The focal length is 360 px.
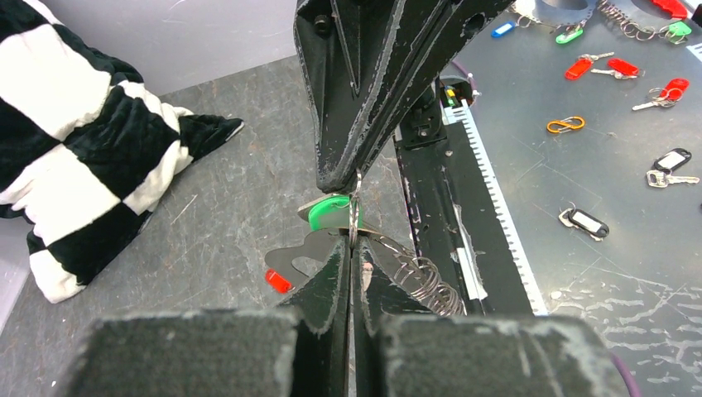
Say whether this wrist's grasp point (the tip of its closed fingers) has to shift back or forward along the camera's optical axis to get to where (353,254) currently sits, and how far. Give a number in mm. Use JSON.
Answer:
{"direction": "back", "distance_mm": 22}

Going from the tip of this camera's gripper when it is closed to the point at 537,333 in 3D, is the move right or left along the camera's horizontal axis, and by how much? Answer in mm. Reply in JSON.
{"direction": "right", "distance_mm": 18}

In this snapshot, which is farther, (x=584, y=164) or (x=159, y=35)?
(x=159, y=35)

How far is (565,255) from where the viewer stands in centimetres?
42.9

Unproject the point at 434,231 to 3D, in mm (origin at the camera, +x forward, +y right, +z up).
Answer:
(492, 107, -44)

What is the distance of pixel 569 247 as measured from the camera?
434mm

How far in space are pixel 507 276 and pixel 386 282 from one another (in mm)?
386

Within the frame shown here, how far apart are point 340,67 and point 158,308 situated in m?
0.538

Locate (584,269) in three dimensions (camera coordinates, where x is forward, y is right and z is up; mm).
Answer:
(416, 268, -82)

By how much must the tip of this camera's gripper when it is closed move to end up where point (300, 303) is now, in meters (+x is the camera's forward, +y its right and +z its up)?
(-0.066, -0.011, -0.006)

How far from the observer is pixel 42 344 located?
0.559 m

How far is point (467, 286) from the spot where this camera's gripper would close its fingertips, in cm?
33.5

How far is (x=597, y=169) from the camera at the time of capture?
479mm

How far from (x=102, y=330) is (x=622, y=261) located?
0.506 metres

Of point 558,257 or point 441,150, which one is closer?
point 558,257

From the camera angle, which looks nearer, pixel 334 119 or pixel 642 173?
pixel 334 119

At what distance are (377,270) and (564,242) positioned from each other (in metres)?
0.417

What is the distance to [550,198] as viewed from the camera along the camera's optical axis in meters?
0.474

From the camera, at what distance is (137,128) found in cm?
59.4

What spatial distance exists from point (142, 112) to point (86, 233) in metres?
0.219

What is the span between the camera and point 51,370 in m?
0.529

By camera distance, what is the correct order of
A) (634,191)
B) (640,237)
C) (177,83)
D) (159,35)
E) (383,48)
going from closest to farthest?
(383,48) < (640,237) < (634,191) < (159,35) < (177,83)

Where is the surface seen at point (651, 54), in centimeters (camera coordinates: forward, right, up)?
(55.8, 46.5, 22.9)

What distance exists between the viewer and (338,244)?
0.450 ft

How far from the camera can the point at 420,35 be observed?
123 mm

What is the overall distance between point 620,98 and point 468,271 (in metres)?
0.358

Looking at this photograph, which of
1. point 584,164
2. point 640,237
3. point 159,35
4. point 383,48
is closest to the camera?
point 383,48
